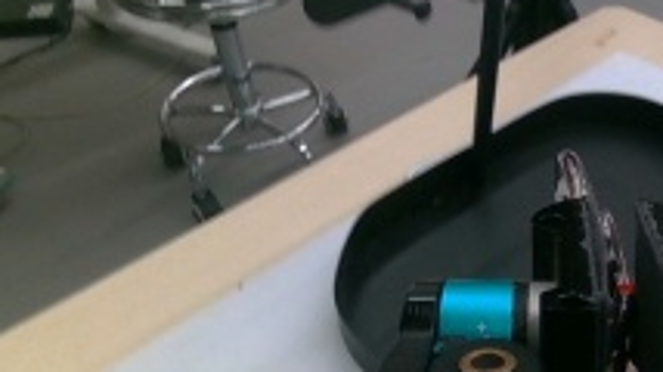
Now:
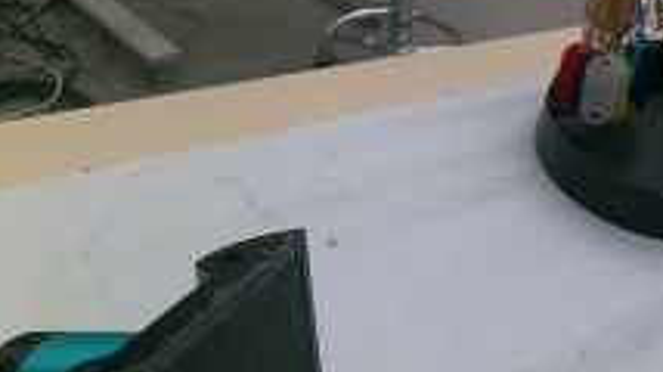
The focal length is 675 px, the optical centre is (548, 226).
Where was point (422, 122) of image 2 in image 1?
[212, 337]
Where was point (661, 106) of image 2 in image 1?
[477, 224]
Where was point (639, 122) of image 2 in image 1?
[452, 253]
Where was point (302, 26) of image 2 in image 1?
[138, 101]
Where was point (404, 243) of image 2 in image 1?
out of view
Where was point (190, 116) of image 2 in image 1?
out of view
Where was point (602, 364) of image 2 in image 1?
out of view
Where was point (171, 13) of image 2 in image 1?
out of view
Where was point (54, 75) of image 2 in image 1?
out of view
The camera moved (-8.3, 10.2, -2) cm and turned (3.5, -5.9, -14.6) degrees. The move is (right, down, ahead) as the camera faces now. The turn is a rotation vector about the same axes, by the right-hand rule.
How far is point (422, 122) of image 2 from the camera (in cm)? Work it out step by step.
Same point in image 1: (212, 337)
Lens distortion: small
Corrected for the turn = (212, 337) rotated by (-3.5, 5.9, 14.6) degrees = (271, 296)
Disparity in y = 296 - 122 = 174 px
Pixels from centre = 296 - 226 = 70 px
Depth = (focal length * move down - pixels from centre * move ahead) / disparity = (675 * 10.2 - 70 * (-2)) / 174 = (6885 - (-140)) / 174 = 7025 / 174 = 40.4 cm
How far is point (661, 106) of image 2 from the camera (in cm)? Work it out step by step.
Same point in image 1: (477, 224)
Lens distortion: small
Corrected for the turn = (477, 224) rotated by (-3.5, 5.9, 14.6) degrees = (544, 256)
Disparity in y = 256 - 106 = 150 px
Pixels from centre = 256 - 226 = 30 px
Depth = (focal length * move down - pixels from centre * move ahead) / disparity = (675 * 10.2 - 30 * (-2)) / 150 = (6885 - (-60)) / 150 = 6945 / 150 = 46.3 cm
